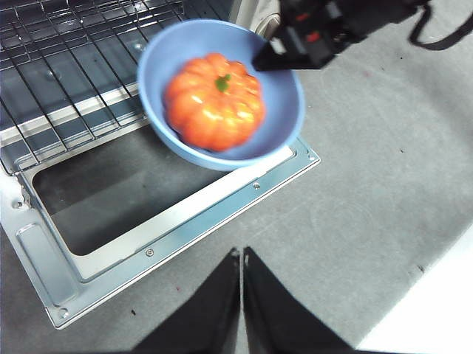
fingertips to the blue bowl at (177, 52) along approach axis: 22.4cm.
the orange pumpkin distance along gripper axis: 18.5cm.
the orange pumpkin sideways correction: 2.5cm to the left.
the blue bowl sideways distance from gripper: 6.1cm to the left.
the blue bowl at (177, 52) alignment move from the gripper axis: 6.1cm to the left; 7.0cm up.
